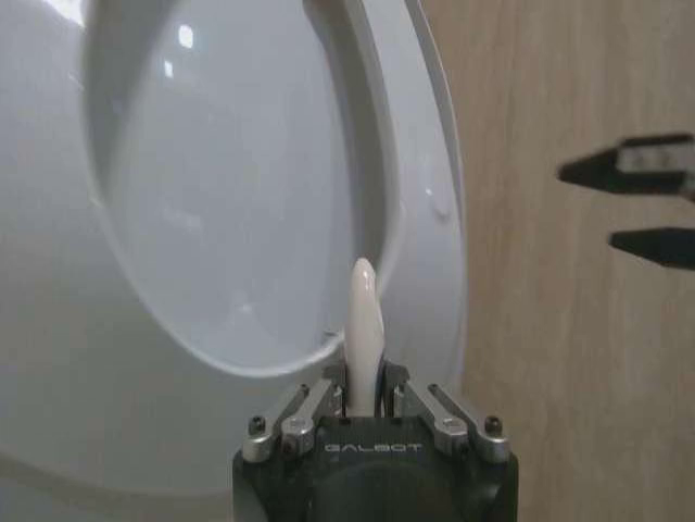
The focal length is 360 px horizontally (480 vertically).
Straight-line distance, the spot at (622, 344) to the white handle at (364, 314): 19 inches.
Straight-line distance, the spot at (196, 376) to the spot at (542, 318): 22 inches.
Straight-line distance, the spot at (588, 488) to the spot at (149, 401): 22 inches.
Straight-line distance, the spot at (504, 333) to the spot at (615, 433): 7 inches.
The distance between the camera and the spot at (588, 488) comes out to 19 inches.
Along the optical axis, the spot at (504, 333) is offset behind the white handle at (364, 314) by 17 inches.
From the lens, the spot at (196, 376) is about 8 inches away.
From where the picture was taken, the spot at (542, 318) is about 23 inches away.
